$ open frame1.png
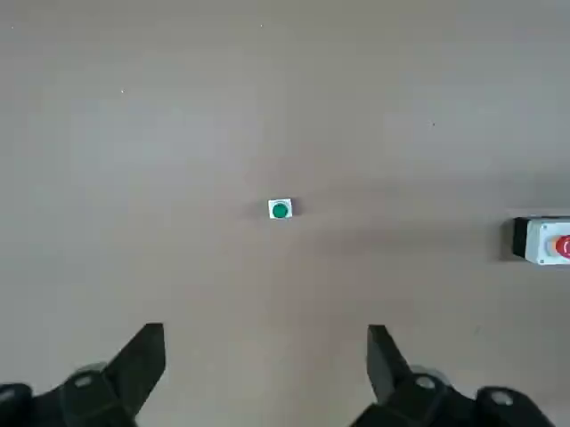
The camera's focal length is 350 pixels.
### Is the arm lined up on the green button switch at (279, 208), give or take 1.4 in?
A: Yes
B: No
A

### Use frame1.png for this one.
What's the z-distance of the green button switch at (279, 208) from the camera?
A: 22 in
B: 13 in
A

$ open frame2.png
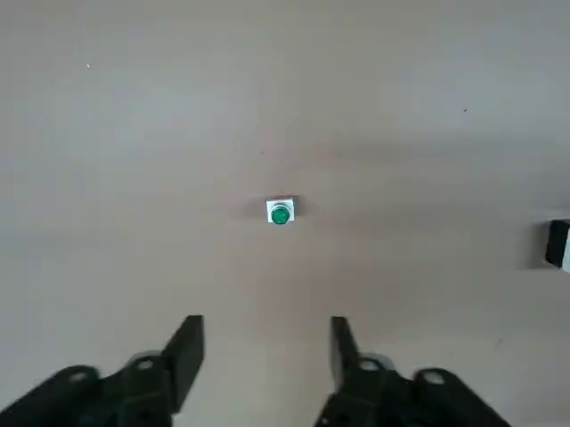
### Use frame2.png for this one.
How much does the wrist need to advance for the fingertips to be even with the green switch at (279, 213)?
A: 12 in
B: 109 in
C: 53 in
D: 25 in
A

